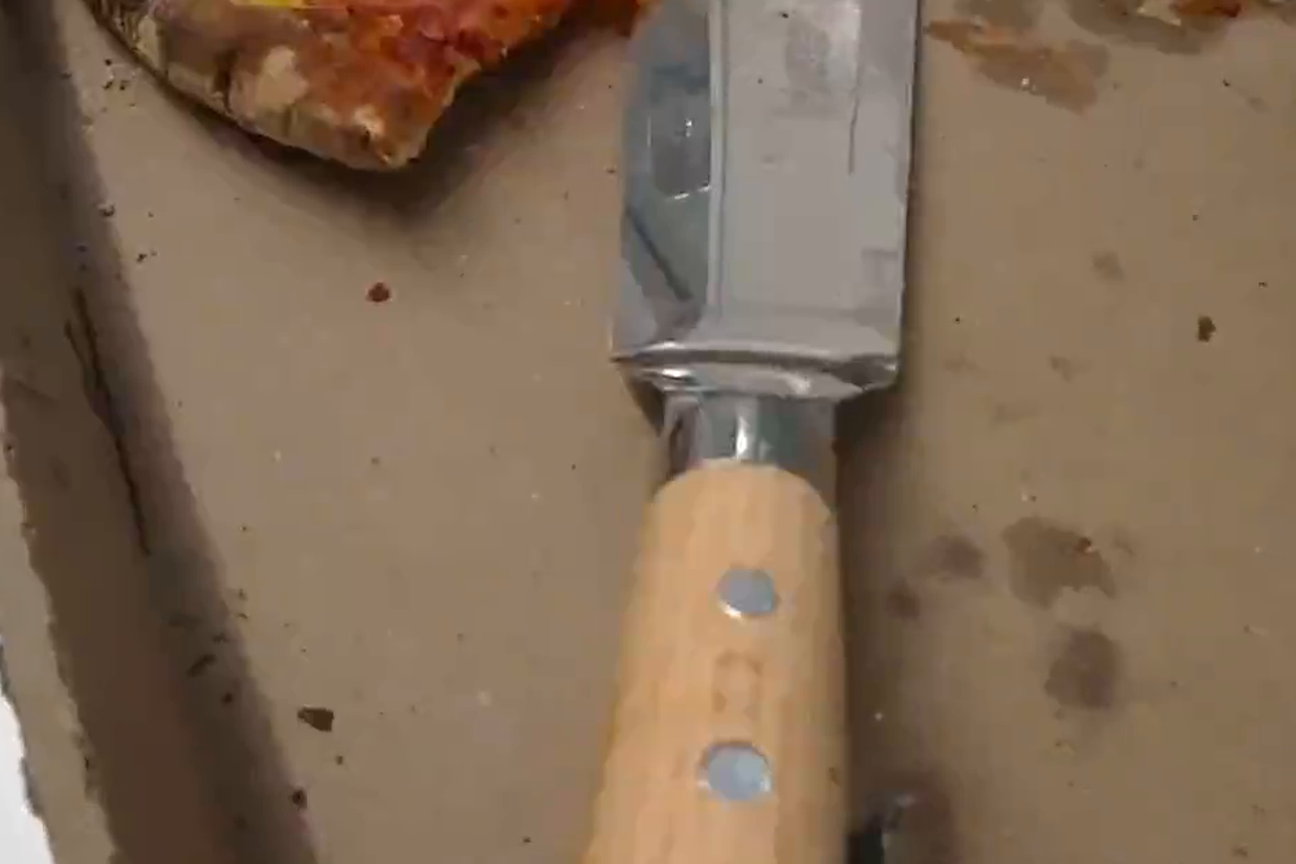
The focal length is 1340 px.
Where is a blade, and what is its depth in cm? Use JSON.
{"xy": [774, 70], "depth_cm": 19.1}
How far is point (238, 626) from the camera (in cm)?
17.8
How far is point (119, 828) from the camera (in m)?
0.119
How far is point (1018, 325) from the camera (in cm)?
21.1
